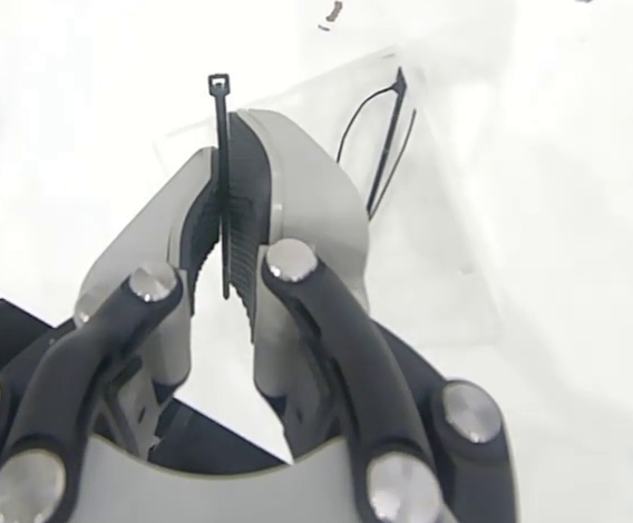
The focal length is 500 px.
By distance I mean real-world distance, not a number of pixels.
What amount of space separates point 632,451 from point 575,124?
0.117 meters

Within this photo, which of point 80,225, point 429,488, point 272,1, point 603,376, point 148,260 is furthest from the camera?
point 80,225

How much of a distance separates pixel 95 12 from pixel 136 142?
0.063m

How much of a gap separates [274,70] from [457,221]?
0.088m

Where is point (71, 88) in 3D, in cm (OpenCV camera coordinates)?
(-11.8, -8.2, 21.2)

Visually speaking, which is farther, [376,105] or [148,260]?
[376,105]

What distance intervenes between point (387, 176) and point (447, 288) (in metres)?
0.048

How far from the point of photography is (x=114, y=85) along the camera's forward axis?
0.205 m

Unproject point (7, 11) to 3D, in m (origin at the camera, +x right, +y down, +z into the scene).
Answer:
(-0.153, -0.122, 0.203)

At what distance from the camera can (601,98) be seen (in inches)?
6.56

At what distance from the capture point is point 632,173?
175mm

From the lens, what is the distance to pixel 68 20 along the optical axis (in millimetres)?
197

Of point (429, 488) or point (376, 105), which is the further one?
point (376, 105)

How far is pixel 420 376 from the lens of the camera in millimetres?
88

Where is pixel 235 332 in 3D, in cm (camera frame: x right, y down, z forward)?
(-4.0, 3.1, 24.4)

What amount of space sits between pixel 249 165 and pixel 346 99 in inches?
3.49

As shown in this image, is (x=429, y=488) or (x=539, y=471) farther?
(x=539, y=471)

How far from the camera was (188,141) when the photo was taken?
20.8cm

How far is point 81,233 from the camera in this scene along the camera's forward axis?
0.812 ft

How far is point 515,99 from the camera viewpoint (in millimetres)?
172

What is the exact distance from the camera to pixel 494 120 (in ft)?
0.578

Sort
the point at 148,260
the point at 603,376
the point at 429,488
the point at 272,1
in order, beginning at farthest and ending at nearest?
1. the point at 603,376
2. the point at 272,1
3. the point at 148,260
4. the point at 429,488

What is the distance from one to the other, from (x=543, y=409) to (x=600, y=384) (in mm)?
22
